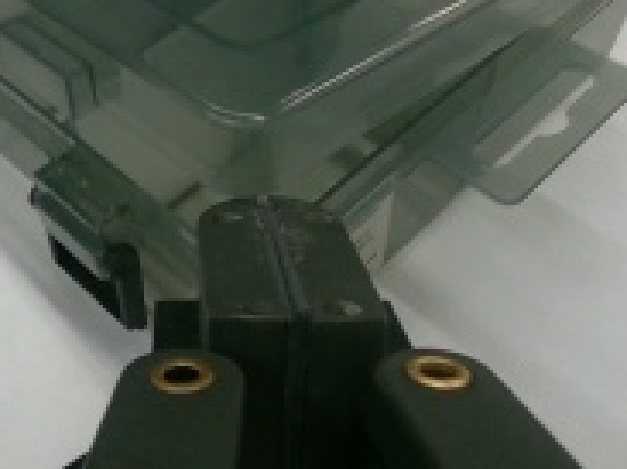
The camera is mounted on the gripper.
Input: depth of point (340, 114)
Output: 11.8 centimetres
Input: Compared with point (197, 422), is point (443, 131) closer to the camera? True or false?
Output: false
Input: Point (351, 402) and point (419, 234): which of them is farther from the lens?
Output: point (419, 234)
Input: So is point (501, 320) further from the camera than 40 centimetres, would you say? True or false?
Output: false
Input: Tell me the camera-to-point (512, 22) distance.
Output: 14.4 centimetres
